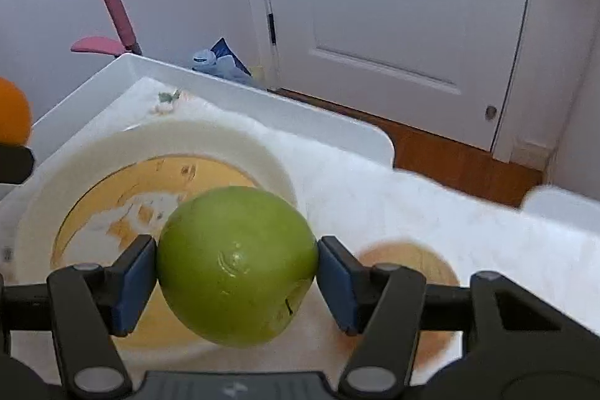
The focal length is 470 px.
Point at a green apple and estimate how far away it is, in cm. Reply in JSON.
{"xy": [235, 251], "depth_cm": 11.9}
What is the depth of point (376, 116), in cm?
146.2
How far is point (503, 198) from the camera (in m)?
1.16
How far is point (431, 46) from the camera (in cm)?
118.5
